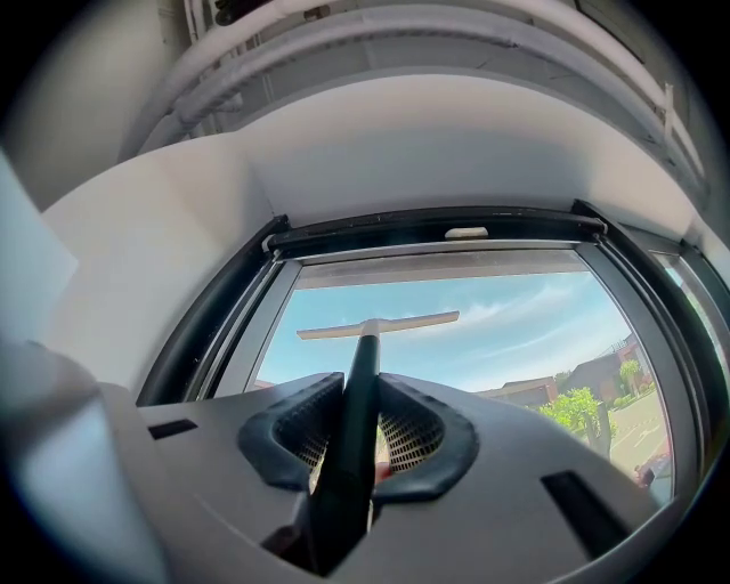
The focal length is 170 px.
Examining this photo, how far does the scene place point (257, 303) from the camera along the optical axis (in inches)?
11.32

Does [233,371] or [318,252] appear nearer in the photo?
[233,371]

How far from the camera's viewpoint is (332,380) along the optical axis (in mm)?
94

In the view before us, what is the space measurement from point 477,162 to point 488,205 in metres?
0.119

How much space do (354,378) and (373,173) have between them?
412 mm

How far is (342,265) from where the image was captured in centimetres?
42.8

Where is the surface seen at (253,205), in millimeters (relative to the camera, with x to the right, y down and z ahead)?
(-273, -210, 372)

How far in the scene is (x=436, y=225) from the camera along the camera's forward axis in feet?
0.915

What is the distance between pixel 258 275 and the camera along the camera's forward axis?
308 millimetres

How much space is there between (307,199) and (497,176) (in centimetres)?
48.3

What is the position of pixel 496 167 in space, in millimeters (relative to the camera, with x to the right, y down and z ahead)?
(317, -285, 291)

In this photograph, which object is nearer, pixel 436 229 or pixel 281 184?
pixel 436 229

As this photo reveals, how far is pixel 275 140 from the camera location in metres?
0.304

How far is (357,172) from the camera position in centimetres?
35.7

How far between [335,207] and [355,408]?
17.54 inches

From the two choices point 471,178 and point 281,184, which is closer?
point 471,178

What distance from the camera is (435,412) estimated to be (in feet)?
0.188
